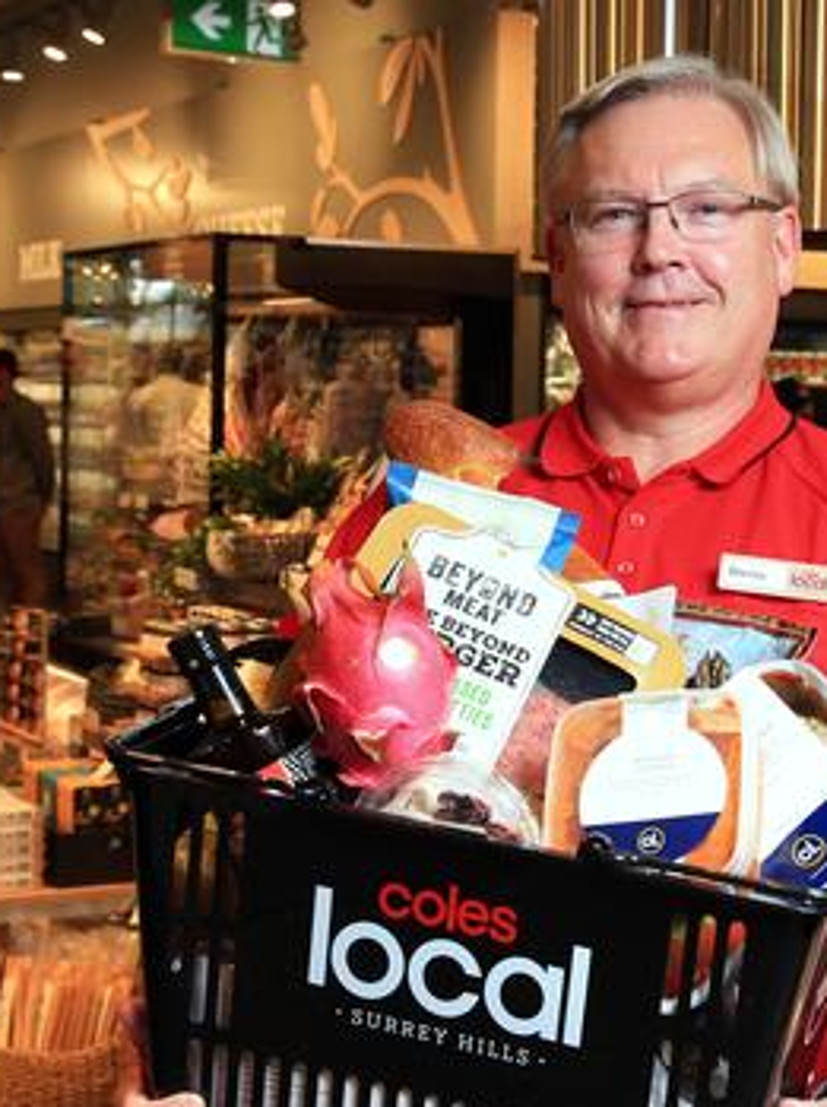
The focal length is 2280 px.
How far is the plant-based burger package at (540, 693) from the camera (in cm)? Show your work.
Edges: (356, 554), (543, 788)
Real size ≈ 17.8 cm
Apparent size = √((543 − 356)² + (788 − 554)²) = 300 px
Distance from the camera = focal length × real size / apparent size = 2280 × 17.8 / 300 = 135.3 cm
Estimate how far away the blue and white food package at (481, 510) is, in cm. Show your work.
Edges: (385, 471), (574, 547)
Real size ≈ 13.0 cm
Apparent size = √((574 − 385)² + (547 − 471)²) = 204 px
Distance from the camera = focal length × real size / apparent size = 2280 × 13.0 / 204 = 145.3 cm
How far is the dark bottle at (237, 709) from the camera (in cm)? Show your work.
Edges: (175, 634), (313, 793)
Real size ≈ 12.8 cm
Apparent size = √((313 − 175)² + (793 − 634)²) = 211 px
Distance from the camera = focal length × real size / apparent size = 2280 × 12.8 / 211 = 138.3 cm
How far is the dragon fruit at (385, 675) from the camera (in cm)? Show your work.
Edges: (353, 568), (353, 788)
Real size ≈ 12.7 cm
Apparent size = 788 − 568 = 220 px
Distance from the camera = focal length × real size / apparent size = 2280 × 12.7 / 220 = 131.6 cm
